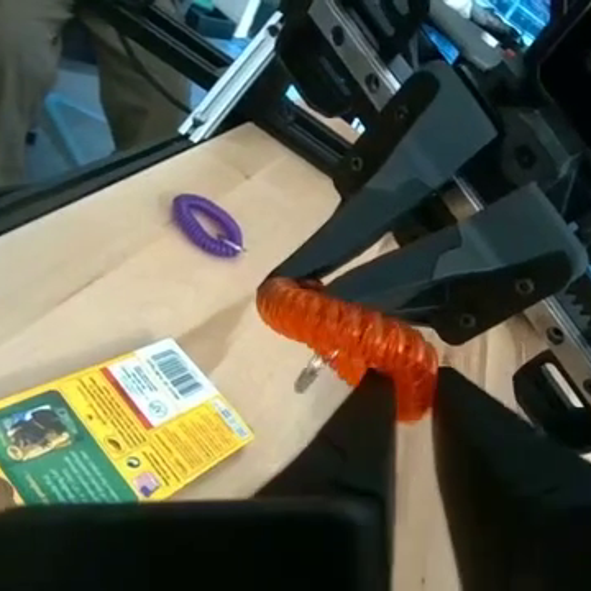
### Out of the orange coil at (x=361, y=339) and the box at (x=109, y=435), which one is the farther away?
It's the box.

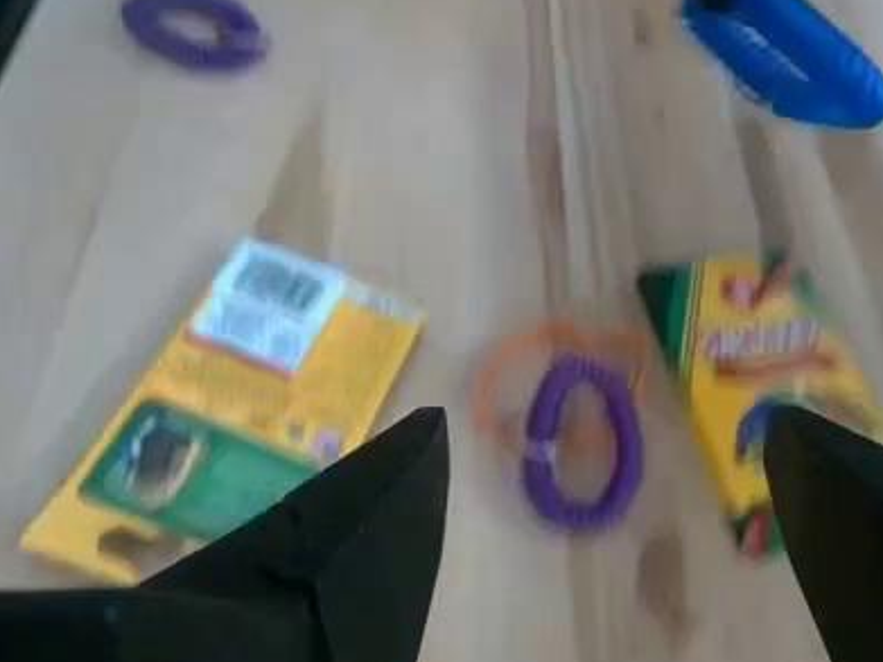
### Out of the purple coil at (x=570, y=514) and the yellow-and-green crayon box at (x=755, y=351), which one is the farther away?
It's the yellow-and-green crayon box.

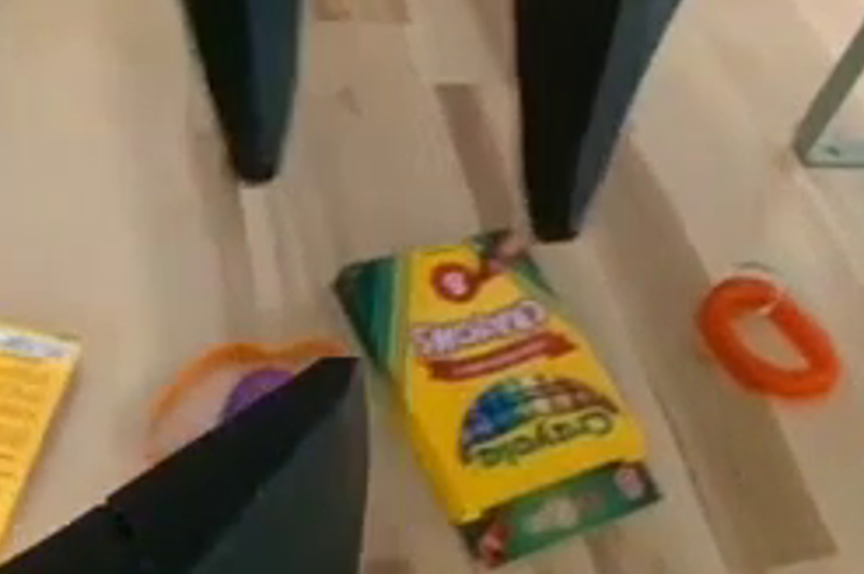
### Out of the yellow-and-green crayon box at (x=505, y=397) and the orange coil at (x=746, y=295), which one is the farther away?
It's the orange coil.

